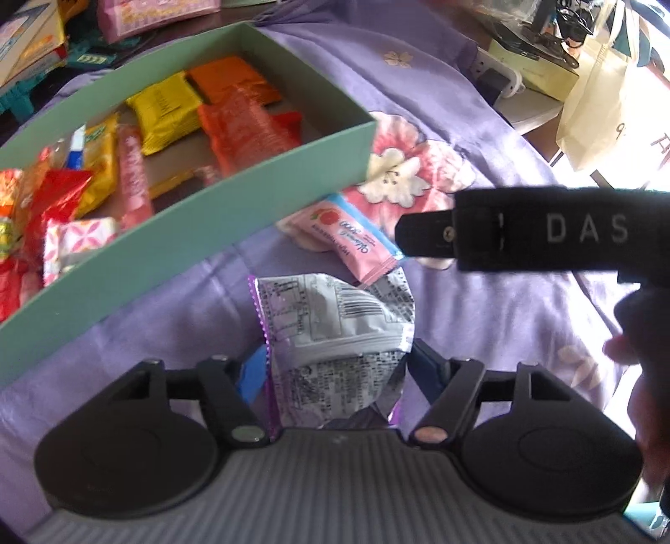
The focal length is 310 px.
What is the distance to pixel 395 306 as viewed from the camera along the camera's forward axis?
0.466 feet

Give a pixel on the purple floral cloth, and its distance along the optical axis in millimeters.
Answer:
(502,334), 181 millimeters

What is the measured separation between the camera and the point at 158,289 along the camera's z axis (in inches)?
7.02

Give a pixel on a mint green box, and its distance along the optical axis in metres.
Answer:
[188,255], 0.178 metres

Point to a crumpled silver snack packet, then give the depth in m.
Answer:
(335, 322), 0.128 m

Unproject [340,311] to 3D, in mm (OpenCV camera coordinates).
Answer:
(1, 18, 130)

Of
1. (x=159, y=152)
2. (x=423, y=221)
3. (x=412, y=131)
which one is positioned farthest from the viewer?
(x=412, y=131)

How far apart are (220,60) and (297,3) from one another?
0.732 ft

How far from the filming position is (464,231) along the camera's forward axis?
0.064 m

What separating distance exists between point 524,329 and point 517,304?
18 mm

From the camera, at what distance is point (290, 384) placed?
128 mm

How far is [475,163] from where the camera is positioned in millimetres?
257

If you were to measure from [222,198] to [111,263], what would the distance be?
74 millimetres

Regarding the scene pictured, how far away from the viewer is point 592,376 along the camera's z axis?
0.165m

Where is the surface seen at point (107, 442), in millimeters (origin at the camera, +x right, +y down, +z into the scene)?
(-50, 38, 45)

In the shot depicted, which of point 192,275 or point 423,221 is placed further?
point 192,275

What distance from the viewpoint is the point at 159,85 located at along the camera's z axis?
0.243 m

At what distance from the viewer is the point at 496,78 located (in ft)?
1.155

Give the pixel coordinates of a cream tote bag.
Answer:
[599, 96]

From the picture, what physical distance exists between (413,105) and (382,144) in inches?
3.25
